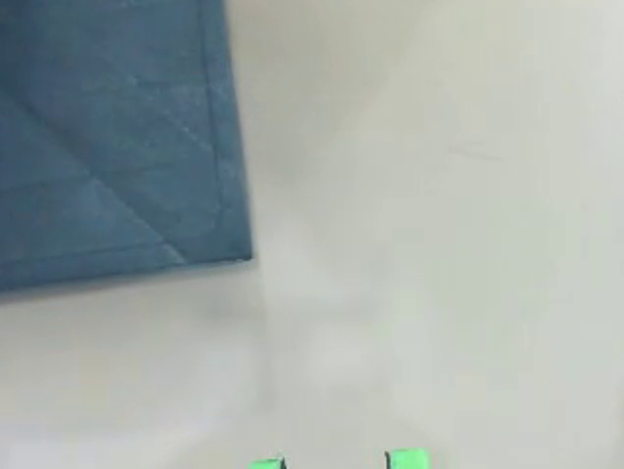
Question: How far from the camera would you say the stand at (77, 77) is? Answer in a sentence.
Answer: The stand at (77, 77) is at a depth of 274 mm.

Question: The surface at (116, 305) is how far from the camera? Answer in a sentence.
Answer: The distance between the lens and the surface at (116, 305) is 335 mm.

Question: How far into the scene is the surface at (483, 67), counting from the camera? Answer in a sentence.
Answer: The surface at (483, 67) lies at roughly 374 mm from the camera.

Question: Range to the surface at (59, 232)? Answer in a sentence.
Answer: The z-distance from the camera to the surface at (59, 232) is 274 mm.

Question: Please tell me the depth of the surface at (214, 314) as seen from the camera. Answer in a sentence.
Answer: The distance between the camera and the surface at (214, 314) comes out to 337 mm.

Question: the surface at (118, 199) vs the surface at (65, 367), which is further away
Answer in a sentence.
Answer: In terms of distance to the camera, between the surface at (118, 199) and the surface at (65, 367) the larger belongs to the surface at (65, 367).

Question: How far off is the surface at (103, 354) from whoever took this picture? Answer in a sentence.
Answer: The surface at (103, 354) has a depth from the camera of 329 mm.

